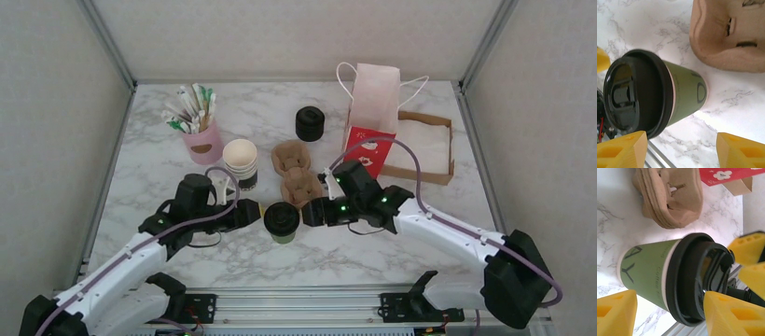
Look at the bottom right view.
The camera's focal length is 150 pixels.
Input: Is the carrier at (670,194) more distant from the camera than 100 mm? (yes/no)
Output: Yes.
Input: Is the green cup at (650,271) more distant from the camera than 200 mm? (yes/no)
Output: No.
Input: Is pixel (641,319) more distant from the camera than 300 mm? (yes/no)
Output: No.
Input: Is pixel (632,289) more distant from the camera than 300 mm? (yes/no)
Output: No.
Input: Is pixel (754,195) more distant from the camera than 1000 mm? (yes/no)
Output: No.
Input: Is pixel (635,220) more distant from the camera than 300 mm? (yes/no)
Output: No.
